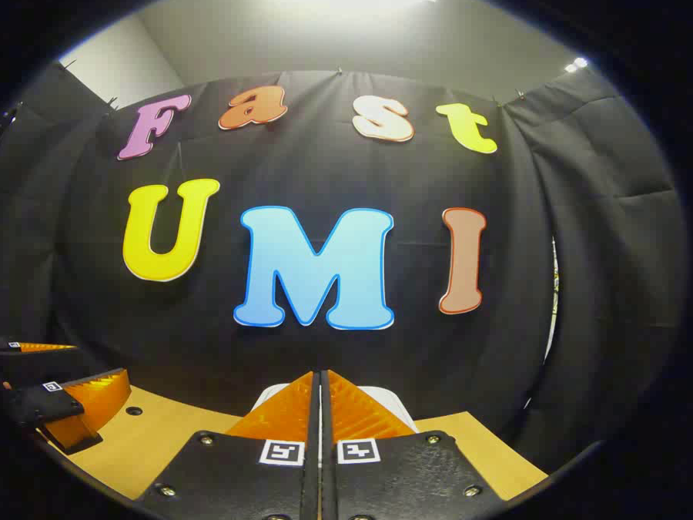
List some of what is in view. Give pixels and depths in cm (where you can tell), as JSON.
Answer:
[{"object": "bin", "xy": [393, 404], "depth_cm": 28.8}, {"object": "table", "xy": [155, 438]}]

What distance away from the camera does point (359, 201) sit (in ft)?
1.820

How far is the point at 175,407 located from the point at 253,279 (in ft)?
1.674

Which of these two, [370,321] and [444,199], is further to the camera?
[444,199]

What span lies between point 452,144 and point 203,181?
2.325 ft

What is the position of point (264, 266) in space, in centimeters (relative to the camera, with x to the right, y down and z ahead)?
(-17.1, 1.6, 49.6)

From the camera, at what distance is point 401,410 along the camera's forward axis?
266 mm

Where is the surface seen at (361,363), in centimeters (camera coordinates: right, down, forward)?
(3.9, 26.6, 51.9)

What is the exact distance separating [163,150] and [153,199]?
0.198 metres

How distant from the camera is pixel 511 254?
58.3 centimetres

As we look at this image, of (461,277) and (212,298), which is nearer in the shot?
(212,298)

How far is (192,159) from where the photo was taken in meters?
0.531

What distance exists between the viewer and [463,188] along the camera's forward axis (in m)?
0.592

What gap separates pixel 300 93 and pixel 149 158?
0.528 m

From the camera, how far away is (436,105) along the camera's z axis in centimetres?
65.2

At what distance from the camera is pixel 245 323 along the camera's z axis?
0.480m

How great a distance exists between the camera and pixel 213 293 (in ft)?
1.612
